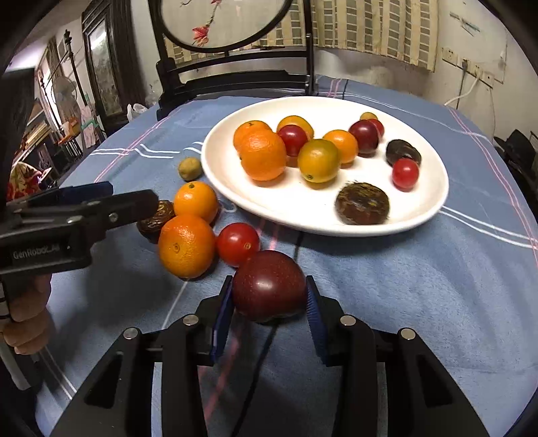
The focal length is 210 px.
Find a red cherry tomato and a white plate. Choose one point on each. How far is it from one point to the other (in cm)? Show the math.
Red cherry tomato: at (238, 240), depth ≈ 12.8 cm
White plate: at (286, 201), depth ≈ 16.9 cm
Gap across the image ≈ 4.5 cm
Depth gap = 16.9 − 12.8 = 4.1 cm
Straight-line distance = √(gap across the image² + depth gap²) = √(4.5² + 4.1²) = 6.1 cm
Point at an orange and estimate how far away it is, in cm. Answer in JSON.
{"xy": [185, 238], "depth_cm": 12.5}
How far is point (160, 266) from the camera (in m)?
0.15
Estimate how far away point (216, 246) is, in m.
0.14
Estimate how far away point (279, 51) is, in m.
0.28
